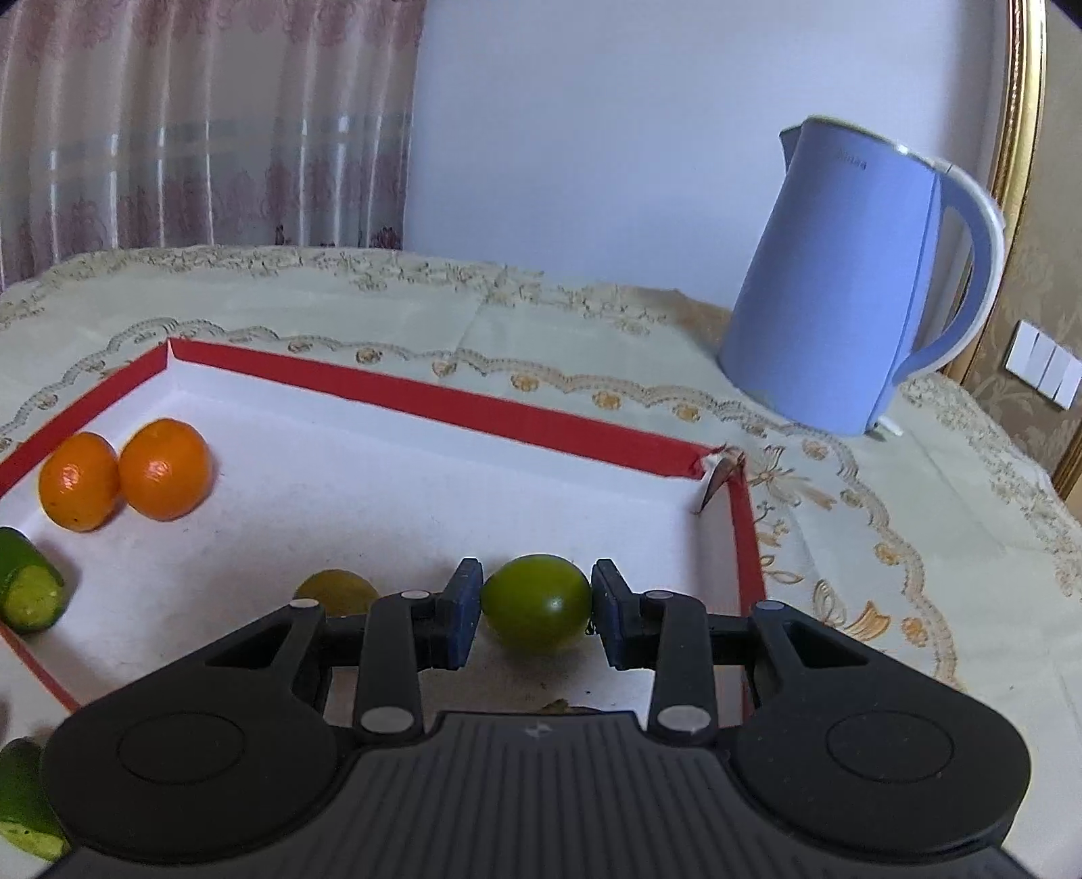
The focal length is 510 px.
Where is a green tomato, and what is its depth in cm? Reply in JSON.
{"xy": [537, 601], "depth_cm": 12.9}
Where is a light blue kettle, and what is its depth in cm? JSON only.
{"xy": [852, 284], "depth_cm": 29.3}
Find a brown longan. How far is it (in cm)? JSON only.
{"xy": [335, 592], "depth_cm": 14.1}
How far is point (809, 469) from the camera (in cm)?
29.2
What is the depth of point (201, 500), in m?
0.183
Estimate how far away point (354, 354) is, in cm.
31.6
